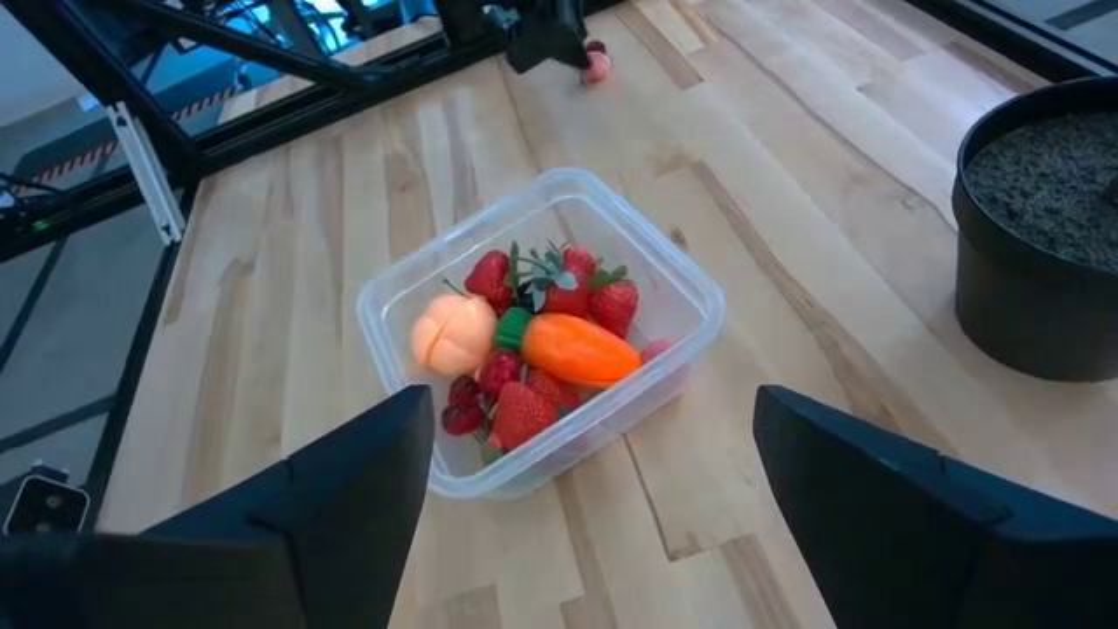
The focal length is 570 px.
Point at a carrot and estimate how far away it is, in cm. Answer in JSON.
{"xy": [565, 343], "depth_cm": 32.1}
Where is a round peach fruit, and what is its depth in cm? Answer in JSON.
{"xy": [456, 324], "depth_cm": 34.2}
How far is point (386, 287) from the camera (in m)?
0.35
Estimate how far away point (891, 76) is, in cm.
43.7
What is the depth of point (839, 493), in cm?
8.2
